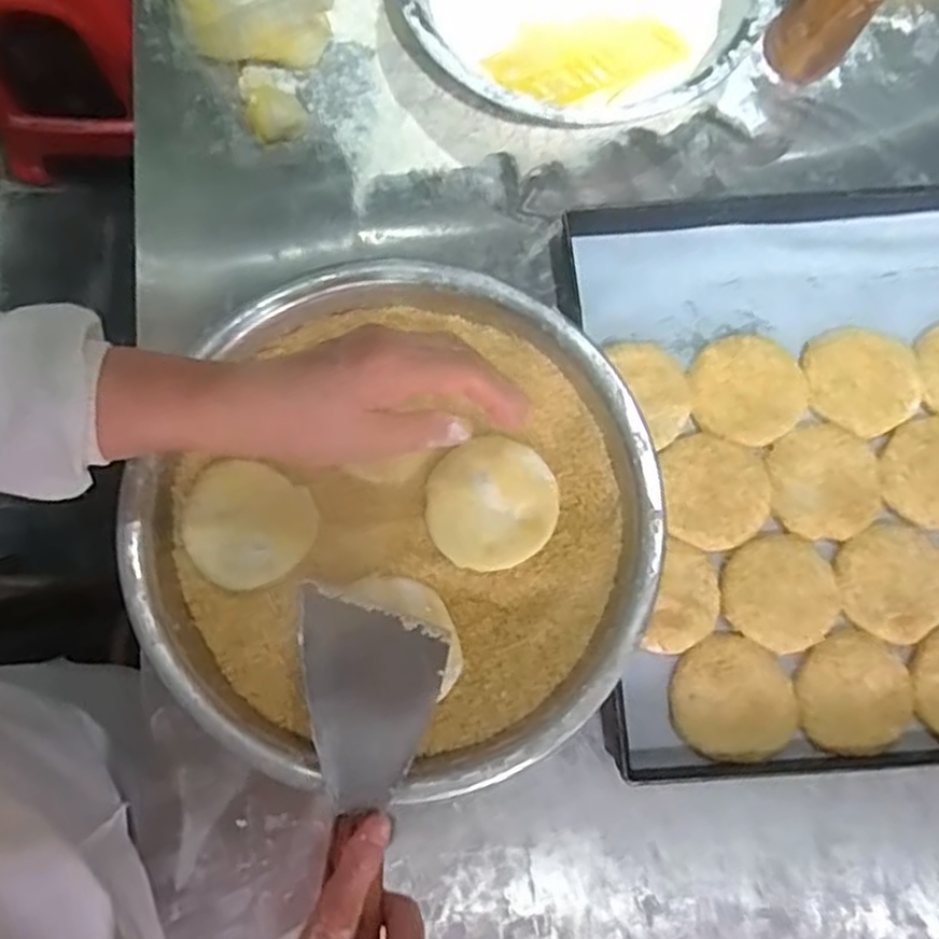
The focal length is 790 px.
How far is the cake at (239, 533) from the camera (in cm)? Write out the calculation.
Edge pixels: (177, 524), (319, 524)
Physical size ≈ 9.1 cm
Apparent size = 319 − 177 = 142 px
Distance = focal length × physical size / apparent size = 790 × 9.1 / 142 = 50.6 cm
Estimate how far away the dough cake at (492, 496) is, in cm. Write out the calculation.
Edge pixels: (492, 435), (492, 572)
Physical size ≈ 8.9 cm
Apparent size = 572 − 435 = 137 px
Distance = focal length × physical size / apparent size = 790 × 8.9 / 137 = 51.3 cm
